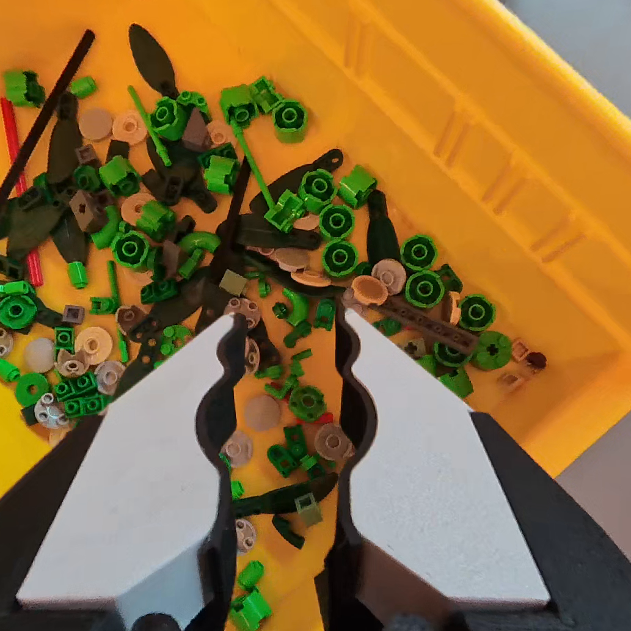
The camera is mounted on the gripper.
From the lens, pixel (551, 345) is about 8 in away.
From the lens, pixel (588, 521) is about 3 in away.
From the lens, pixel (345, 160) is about 9 in away.
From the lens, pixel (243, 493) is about 8 in away.
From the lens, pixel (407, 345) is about 8 in away.
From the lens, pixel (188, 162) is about 9 in away.
